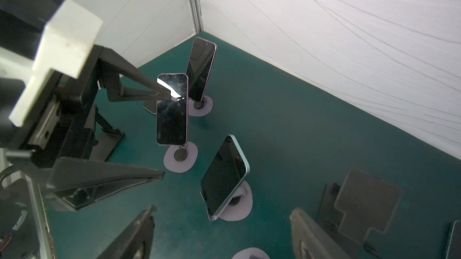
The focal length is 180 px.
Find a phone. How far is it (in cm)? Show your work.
Pixel: (172, 109)
Endpoints: (172, 73), (172, 144)
Span in pixels = 144 - 73 = 71 px
Actual span ≈ 14.5 cm
Distance = focal length * actual span / span in pixels = 180 * 14.5 / 71 = 36.8 cm
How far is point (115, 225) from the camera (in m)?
0.371
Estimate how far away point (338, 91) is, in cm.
53.1
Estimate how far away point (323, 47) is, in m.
0.493
